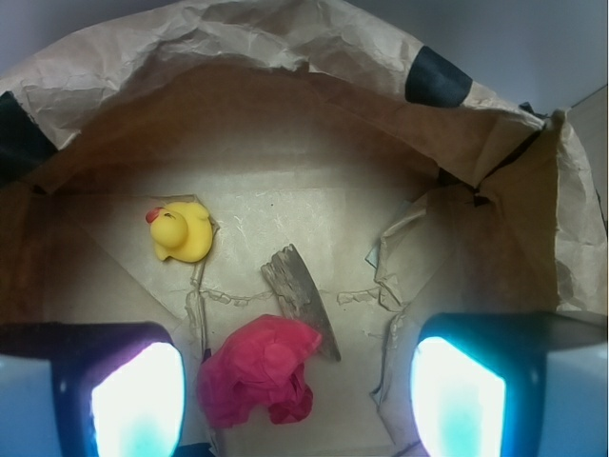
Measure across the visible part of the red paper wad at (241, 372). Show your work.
Physical span ~ 4.9 cm
Opposite edges: (199, 372), (304, 372)
Apparent span = 304 - 199 = 105 px
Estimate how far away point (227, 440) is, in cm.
16.8
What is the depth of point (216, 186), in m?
0.188
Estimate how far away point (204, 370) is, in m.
0.145
